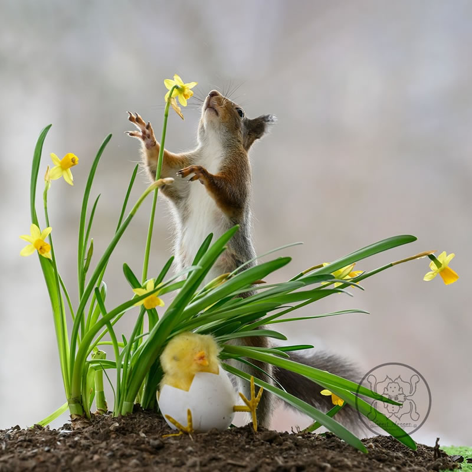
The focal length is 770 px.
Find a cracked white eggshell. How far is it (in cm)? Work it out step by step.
Position in the image: (201, 402)
Opposite edges: (159, 406), (236, 398)
Size in pixels = √((236 - 159)² + (406 - 398)²) = 77 px
True size ≈ 5.5 cm
Distance from the camera = focal length · true size / size in pixels = 770 · 5.5 / 77 = 55.0 cm
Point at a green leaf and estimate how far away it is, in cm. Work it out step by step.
Position in the image: (170, 321)
Opposite edges: (121, 412), (236, 226)
Size in pixels = √((236 - 121)² + (412 - 226)²) = 219 px
True size ≈ 15.8 cm
Distance from the camera = focal length · true size / size in pixels = 770 · 15.8 / 219 = 55.6 cm
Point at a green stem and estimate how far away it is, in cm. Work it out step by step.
Position in the image: (94, 279)
Opposite edges: (71, 412), (152, 184)
Size in pixels = √((152 - 71)² + (412 - 184)²) = 242 px
True size ≈ 18.2 cm
Distance from the camera = focal length · true size / size in pixels = 770 · 18.2 / 242 = 57.9 cm
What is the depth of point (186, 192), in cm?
81.4
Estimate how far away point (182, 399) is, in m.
0.54
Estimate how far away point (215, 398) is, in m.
0.54
